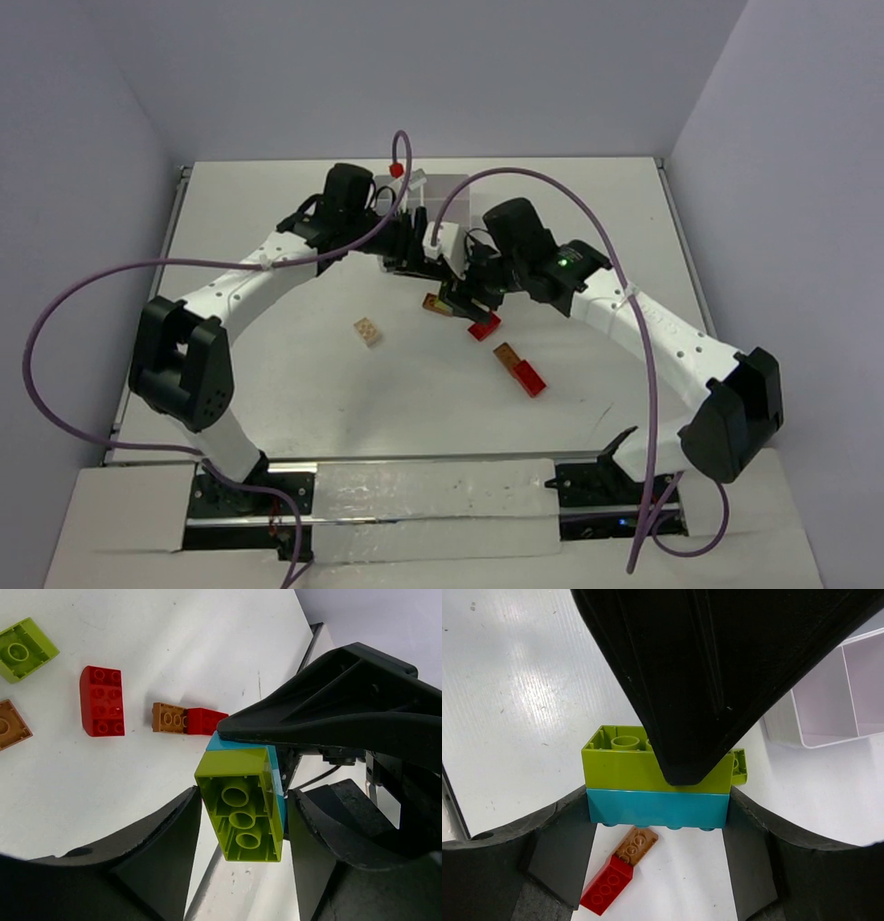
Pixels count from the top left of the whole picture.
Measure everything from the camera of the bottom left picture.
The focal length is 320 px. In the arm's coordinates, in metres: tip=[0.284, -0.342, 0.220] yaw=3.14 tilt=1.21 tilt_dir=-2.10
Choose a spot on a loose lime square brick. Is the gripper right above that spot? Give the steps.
Loose lime square brick: at (24, 648)
Spot straight below the gripper: (239, 792)
Error right in the picture ~ -0.040 m
Error up in the picture ~ 0.104 m
Picture right, in the arm's axes = (cos(yaw), sin(yaw)) = (cos(3.14), sin(3.14)) = (-1.000, 0.002)
Picture up, in the arm's axes = (-sin(yaw), cos(yaw)) = (-0.002, -1.000)
Move = error right * picture right + error up * picture up = -0.040 * (-1.000, 0.002) + 0.104 * (-0.002, -1.000) = (0.040, -0.104) m
Target = tip + move = (0.284, -0.342) + (0.040, -0.104) = (0.324, -0.446) m
Length of the move = sqrt(0.040**2 + (-0.104)**2) = 0.111 m
Lined up (within 0.02 m)? 0.111 >= 0.02, so no
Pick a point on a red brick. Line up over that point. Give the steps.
Red brick: at (102, 700)
Spot straight below the gripper: (239, 792)
Error right in the picture ~ 0.023 m (as if seen from straight overhead; perspective puts the point's pixel left of the landing spot)
Error up in the picture ~ 0.076 m
Picture right, in the arm's axes = (cos(yaw), sin(yaw)) = (cos(3.14), sin(3.14)) = (-1.000, 0.002)
Picture up, in the arm's axes = (-sin(yaw), cos(yaw)) = (-0.002, -1.000)
Move = error right * picture right + error up * picture up = 0.023 * (-1.000, 0.002) + 0.076 * (-0.002, -1.000) = (-0.023, -0.076) m
Target = tip + move = (0.284, -0.342) + (-0.023, -0.076) = (0.261, -0.418) m
Length of the move = sqrt((-0.023)**2 + (-0.076)**2) = 0.079 m
Lined up to begin with (within 0.02 m)? 0.079 >= 0.02, so no
